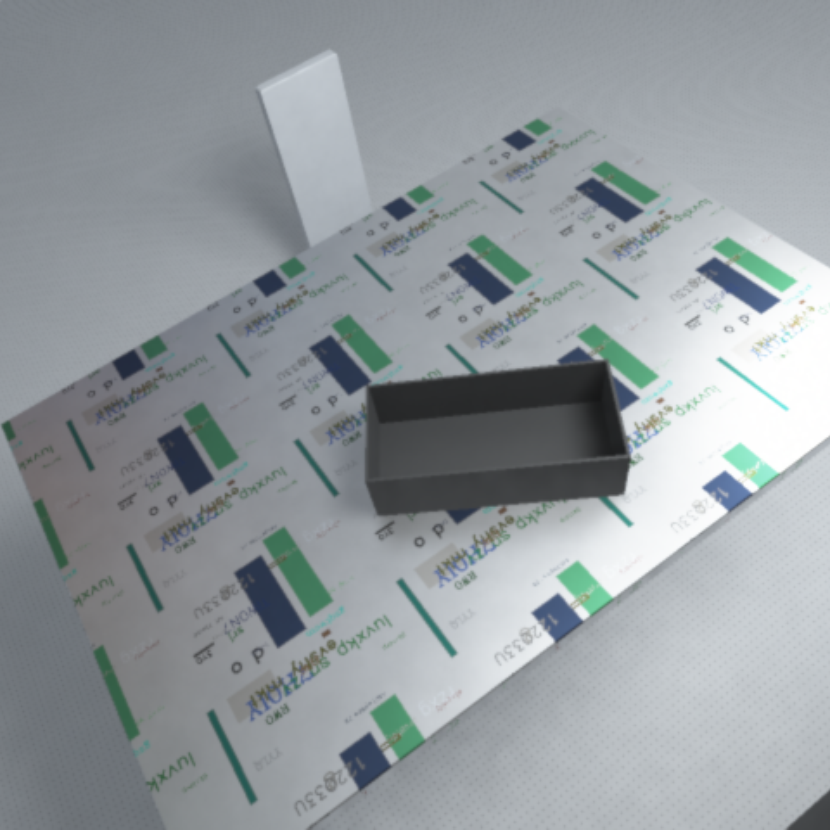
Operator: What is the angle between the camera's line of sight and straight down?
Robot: 36 degrees
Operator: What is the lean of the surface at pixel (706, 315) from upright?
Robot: 90 degrees
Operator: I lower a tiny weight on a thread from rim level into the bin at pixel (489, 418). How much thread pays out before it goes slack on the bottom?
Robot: 8 cm
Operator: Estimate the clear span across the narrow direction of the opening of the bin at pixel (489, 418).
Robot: 13 cm
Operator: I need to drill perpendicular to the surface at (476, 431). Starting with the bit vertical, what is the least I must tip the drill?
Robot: 0 degrees
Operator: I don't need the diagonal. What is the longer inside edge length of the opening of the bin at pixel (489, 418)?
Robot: 28 cm
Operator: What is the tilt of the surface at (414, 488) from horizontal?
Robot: 90 degrees
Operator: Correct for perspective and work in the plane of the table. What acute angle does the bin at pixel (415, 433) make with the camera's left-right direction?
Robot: 2 degrees
